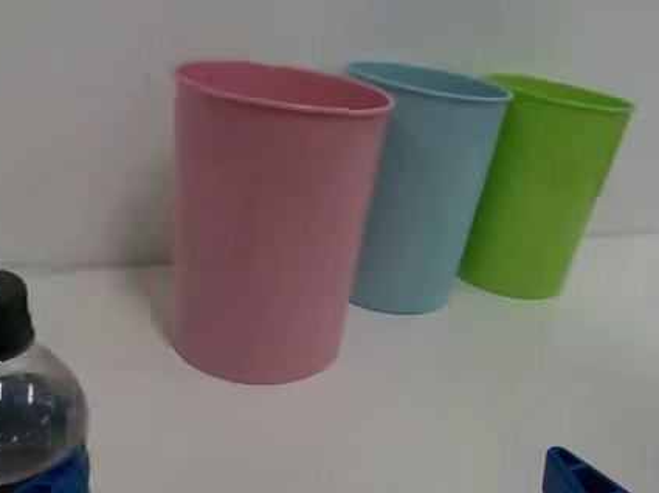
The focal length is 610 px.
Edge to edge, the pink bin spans 145 millimetres.
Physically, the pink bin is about 266 millimetres in length.
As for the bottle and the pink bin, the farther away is the pink bin.
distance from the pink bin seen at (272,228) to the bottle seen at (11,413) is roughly 236 millimetres
